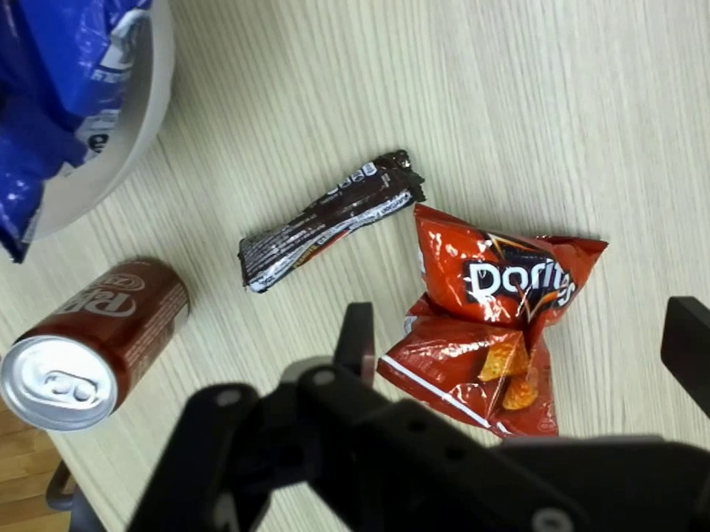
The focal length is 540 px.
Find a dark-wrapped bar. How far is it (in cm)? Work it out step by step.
Pixel: (330, 222)
Endpoints: (241, 269), (413, 171)
Span in pixels = sqrt((413 - 241)^2 + (269 - 171)^2) = 198 px
Physical span: about 12.1 cm
Depth = focal length * physical span / span in pixels = 540 * 12.1 / 198 = 33.0 cm
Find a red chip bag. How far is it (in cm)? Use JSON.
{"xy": [483, 314], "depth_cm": 31.0}
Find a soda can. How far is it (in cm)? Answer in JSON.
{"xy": [98, 343], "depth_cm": 26.4}
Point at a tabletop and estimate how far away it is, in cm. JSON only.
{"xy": [686, 148], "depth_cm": 34.4}
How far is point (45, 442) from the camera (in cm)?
127.3
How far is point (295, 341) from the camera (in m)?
0.38
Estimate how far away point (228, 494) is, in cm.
8.6
